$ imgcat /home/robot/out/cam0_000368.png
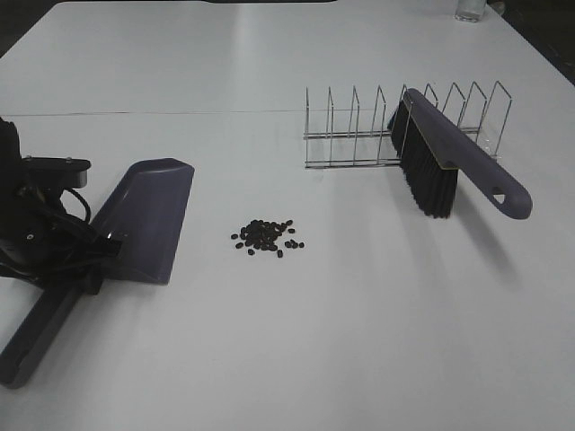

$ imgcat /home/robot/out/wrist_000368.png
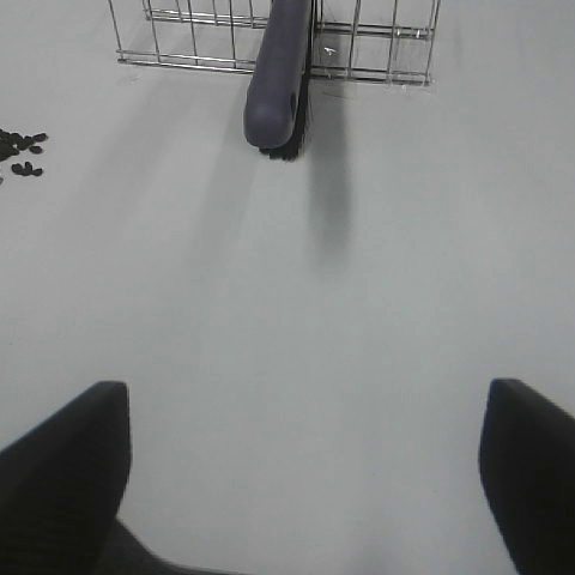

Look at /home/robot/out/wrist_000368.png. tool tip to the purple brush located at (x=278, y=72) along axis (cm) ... 26
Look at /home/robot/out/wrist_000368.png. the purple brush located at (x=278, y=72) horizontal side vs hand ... left
